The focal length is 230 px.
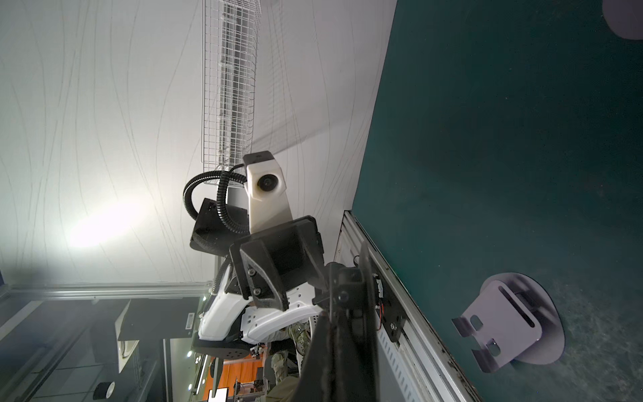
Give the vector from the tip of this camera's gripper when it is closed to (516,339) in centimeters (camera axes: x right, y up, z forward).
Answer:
(18.9, -8.6, 13.4)

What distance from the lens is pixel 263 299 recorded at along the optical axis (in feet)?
0.694

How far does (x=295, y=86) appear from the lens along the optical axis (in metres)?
0.604

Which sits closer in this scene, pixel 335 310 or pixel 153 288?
pixel 335 310

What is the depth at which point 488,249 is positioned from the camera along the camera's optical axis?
0.925ft

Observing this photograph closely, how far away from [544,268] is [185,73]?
28.91 inches

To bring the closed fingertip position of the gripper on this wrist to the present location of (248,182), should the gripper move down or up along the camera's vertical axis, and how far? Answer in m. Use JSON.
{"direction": "up", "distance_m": 0.062}

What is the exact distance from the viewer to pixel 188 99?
0.566 meters

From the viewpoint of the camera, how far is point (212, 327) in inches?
16.70

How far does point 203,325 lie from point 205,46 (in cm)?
56.9

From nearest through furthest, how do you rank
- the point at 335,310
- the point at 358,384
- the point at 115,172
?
1. the point at 358,384
2. the point at 335,310
3. the point at 115,172

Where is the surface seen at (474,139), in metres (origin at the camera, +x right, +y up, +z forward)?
(0.204, 0.073, 0.316)

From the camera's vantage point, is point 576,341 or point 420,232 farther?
point 420,232

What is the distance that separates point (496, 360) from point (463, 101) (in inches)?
12.57

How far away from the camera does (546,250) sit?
22.6cm

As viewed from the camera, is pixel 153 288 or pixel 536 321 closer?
pixel 536 321

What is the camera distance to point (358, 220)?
65.1 centimetres

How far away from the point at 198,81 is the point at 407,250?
60.8 centimetres

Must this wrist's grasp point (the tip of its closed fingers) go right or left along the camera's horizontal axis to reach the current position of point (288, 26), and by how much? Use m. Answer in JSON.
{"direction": "left", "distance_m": 0.100}

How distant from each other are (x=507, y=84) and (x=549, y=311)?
0.792ft

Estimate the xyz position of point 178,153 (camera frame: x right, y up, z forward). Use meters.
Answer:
(-0.406, 0.107, 0.608)

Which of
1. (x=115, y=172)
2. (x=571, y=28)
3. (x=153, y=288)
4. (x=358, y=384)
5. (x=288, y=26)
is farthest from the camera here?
(x=153, y=288)

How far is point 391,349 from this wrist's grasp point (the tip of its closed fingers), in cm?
43.0

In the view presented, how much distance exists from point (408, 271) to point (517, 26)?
36.5 centimetres

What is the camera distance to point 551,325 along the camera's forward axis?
216mm

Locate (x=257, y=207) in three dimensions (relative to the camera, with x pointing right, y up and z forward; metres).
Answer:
(-0.068, -0.010, 0.215)

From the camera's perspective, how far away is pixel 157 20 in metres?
0.499
